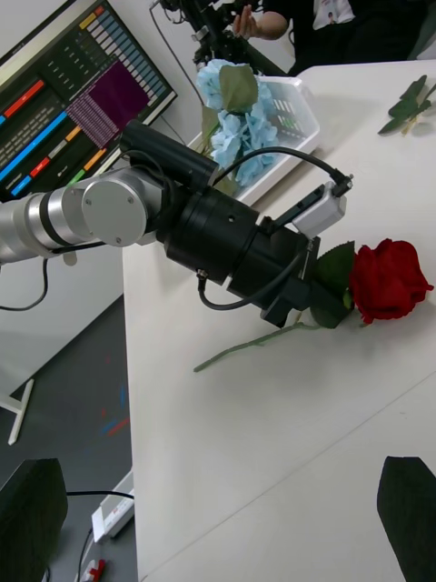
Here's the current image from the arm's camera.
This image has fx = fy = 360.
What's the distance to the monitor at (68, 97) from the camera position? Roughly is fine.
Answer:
Roughly 173 centimetres.
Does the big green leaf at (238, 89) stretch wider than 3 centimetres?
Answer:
yes
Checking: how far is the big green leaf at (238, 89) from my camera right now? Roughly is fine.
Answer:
Somewhere near 63 centimetres.
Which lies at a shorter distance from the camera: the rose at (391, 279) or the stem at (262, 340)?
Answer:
The rose sits closer.
